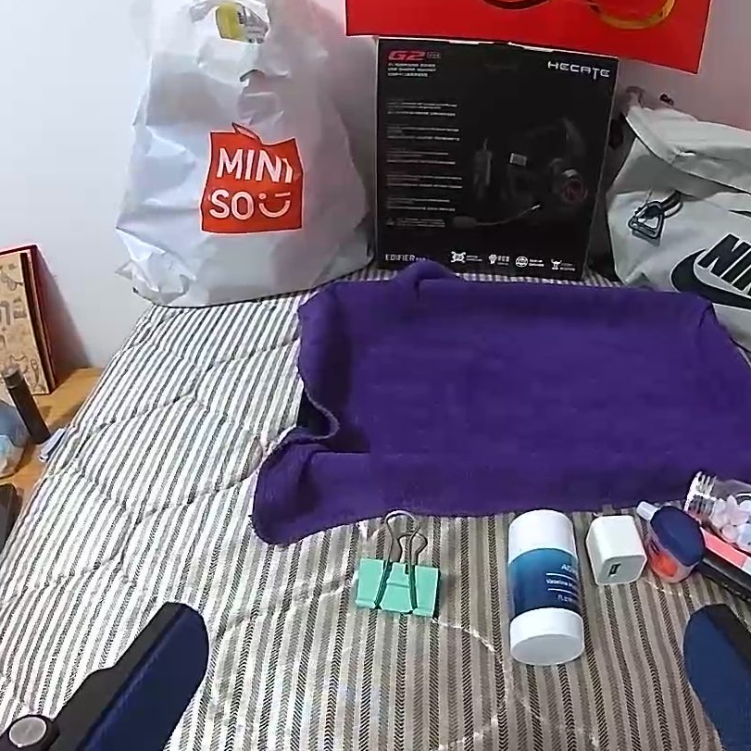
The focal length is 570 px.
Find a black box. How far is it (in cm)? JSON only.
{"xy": [494, 160], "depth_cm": 46.9}
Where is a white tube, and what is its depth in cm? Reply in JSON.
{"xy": [544, 586], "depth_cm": 26.3}
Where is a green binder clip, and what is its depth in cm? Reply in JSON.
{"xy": [398, 582], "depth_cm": 28.7}
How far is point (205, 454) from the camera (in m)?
0.363
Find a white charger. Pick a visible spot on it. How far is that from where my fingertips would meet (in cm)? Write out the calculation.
Where the fingertips would meet: pixel (447, 594), depth ≈ 13.1 cm
White charger: pixel (614, 549), depth ≈ 29.0 cm
Forward = object depth − fingertip depth = 29.0 − 13.1 = 15.9 cm
Right of the fingertips ≈ 8.8 cm
Down from the fingertips ≈ 2.0 cm
Total distance = √(forward² + right² + down²) = √(15.9² + 8.8² + 2.0²) = 18.3 cm
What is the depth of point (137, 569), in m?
0.294
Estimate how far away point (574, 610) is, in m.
0.256
